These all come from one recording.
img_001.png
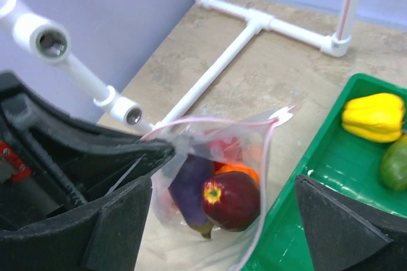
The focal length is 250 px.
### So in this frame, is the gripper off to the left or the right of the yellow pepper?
left

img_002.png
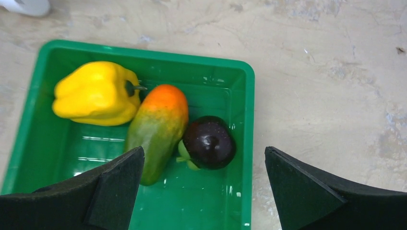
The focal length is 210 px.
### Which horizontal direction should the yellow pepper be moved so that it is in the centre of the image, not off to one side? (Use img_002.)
right

